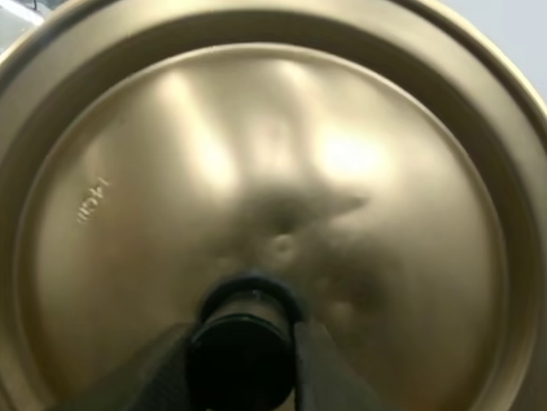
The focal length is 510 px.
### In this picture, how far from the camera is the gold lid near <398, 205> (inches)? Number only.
5.7

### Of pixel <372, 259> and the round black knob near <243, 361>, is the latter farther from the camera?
nope

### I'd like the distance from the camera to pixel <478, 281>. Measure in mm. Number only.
145

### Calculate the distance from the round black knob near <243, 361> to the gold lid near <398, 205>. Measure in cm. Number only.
6.3

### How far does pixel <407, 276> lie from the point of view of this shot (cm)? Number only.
14.5

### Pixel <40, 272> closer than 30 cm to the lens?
yep

